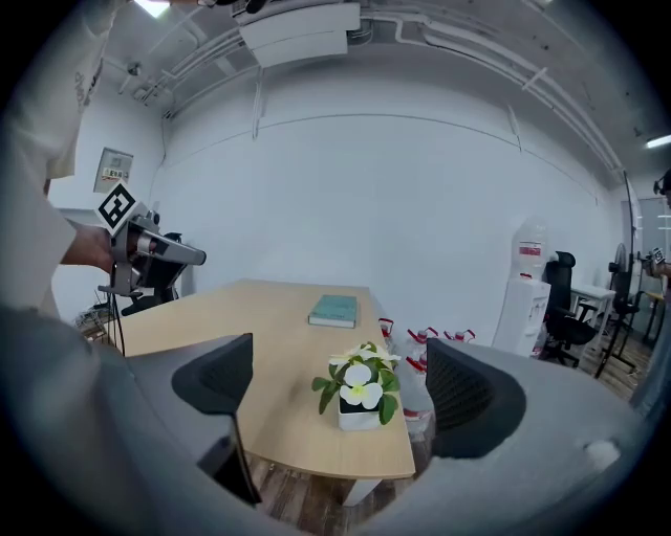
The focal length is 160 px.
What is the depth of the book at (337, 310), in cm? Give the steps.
True span ≈ 16.8 cm
Opposite edges: (312, 309), (356, 312)
Span in the image = √((356 − 312)² + (312 − 309)²) = 44 px
Distance from the camera = focal length × true span / span in the image = 160 × 16.8 / 44 = 61.1 cm
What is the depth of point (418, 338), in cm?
85.8
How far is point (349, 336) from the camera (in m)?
0.468
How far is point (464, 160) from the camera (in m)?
0.895
